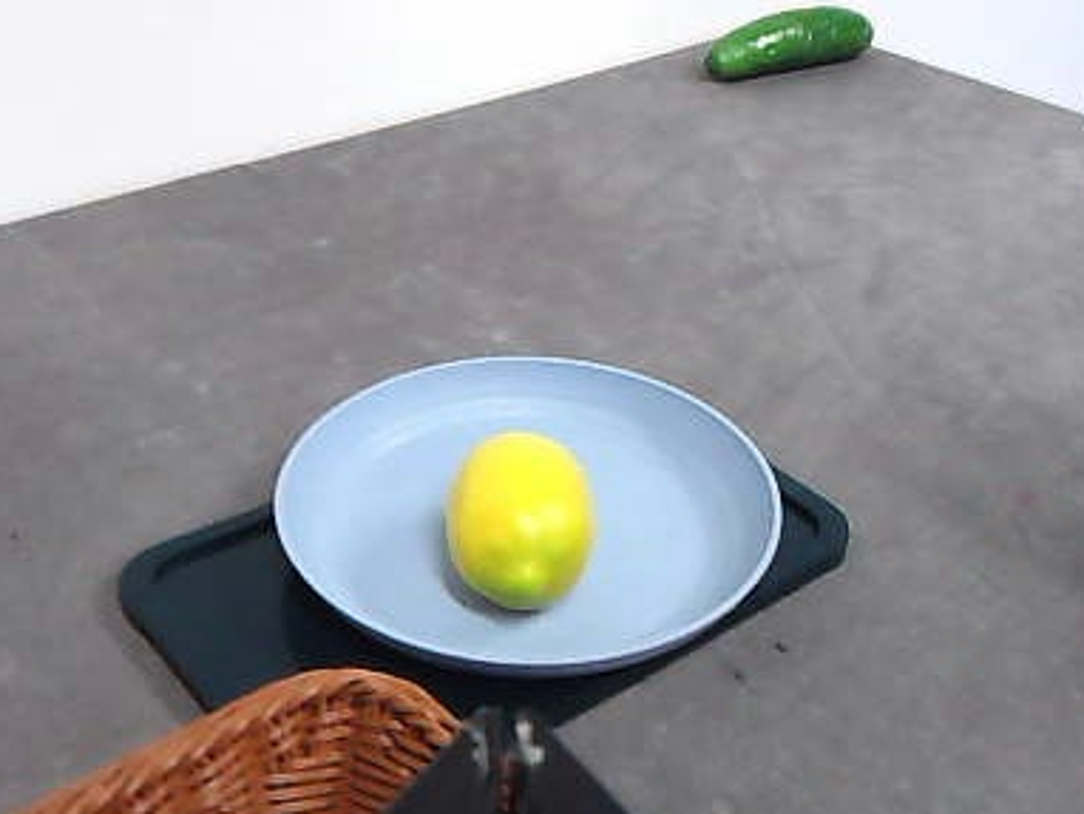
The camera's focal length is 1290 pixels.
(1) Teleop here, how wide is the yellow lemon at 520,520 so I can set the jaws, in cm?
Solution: Around 5.5 cm across.
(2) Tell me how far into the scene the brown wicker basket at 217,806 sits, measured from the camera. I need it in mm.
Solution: Its depth is about 368 mm.
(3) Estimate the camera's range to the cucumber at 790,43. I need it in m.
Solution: Somewhere near 1.032 m.
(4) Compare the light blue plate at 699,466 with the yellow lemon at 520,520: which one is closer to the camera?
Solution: The yellow lemon, I think.
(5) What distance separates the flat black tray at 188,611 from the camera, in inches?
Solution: Around 19.5 in.
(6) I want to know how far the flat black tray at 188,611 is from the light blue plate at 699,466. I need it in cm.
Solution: About 22.4 cm apart.
